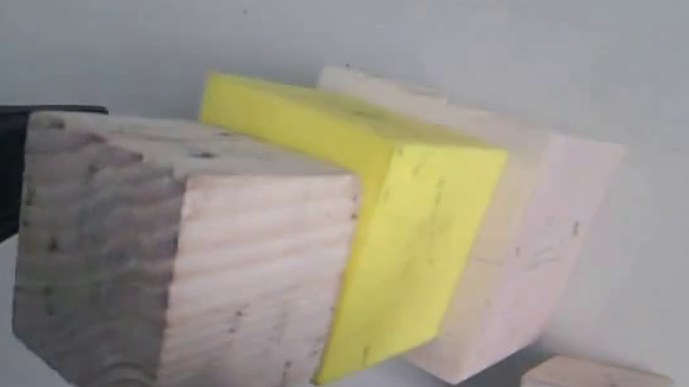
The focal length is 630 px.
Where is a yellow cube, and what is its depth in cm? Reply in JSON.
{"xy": [428, 178], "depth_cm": 14.3}
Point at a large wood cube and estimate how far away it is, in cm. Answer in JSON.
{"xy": [184, 248], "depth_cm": 10.1}
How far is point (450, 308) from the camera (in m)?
0.185
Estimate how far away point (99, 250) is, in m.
0.113
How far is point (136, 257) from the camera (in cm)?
10.6
